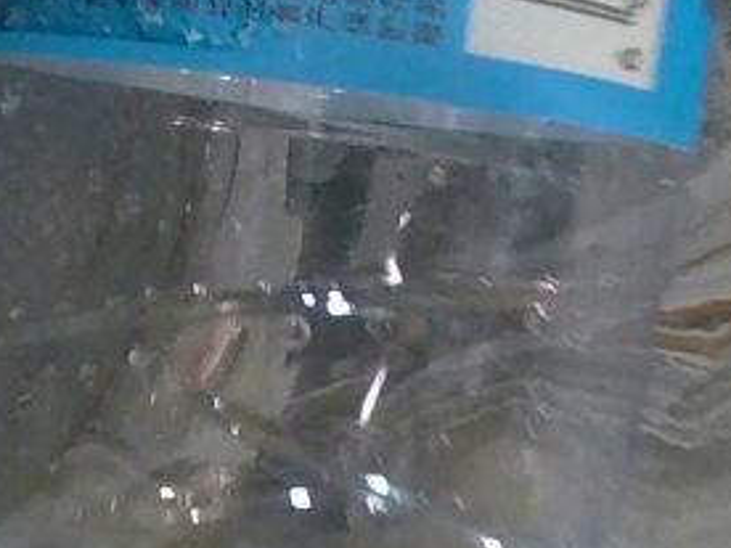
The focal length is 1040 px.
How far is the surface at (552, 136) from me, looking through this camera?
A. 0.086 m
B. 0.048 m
A
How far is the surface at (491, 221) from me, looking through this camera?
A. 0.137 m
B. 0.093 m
B
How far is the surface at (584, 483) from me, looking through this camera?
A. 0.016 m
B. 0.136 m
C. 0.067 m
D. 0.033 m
B
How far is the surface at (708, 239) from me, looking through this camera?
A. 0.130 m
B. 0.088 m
A
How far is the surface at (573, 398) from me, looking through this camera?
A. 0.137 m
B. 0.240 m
A
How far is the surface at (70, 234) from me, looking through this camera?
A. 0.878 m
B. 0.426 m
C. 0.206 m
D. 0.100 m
D
